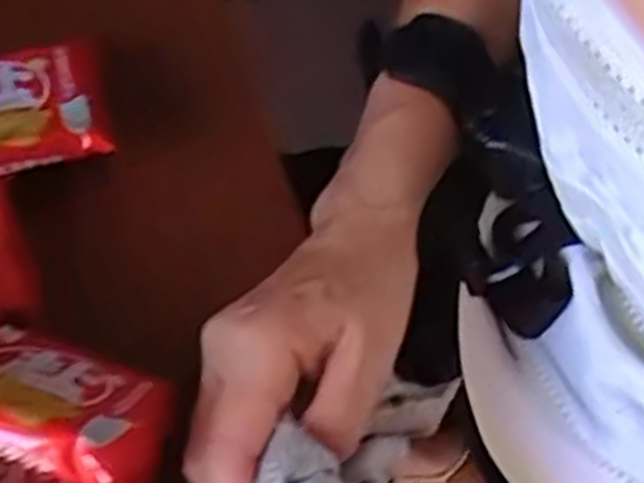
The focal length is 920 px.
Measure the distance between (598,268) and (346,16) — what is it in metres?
0.964

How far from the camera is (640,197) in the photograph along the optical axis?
28.7 cm

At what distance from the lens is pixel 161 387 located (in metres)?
0.346

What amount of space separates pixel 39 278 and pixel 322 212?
117 millimetres

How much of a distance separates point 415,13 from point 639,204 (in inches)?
6.17

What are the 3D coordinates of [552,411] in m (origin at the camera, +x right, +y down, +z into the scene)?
(0.095, 0.070, 0.377)

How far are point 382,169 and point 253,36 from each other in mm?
898

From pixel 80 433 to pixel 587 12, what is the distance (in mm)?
198

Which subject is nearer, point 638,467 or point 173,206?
point 638,467

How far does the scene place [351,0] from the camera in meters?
1.259

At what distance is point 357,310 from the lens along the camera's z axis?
1.075 ft

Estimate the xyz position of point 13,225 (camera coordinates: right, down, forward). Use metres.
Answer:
(-0.127, -0.007, 0.374)

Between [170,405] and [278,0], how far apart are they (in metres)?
0.908

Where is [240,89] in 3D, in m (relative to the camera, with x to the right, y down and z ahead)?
(-0.115, -0.211, 1.284)

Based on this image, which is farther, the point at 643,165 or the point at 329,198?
the point at 329,198

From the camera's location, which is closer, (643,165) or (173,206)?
(643,165)

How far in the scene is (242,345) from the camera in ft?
1.039

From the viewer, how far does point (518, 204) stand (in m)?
0.407

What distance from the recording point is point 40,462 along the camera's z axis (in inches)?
11.31

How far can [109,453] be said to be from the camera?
0.946ft

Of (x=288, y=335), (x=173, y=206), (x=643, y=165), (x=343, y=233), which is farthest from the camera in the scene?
(x=173, y=206)

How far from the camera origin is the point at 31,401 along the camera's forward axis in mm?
300

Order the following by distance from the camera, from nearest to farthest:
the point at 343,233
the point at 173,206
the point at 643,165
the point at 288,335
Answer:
the point at 643,165 → the point at 288,335 → the point at 343,233 → the point at 173,206
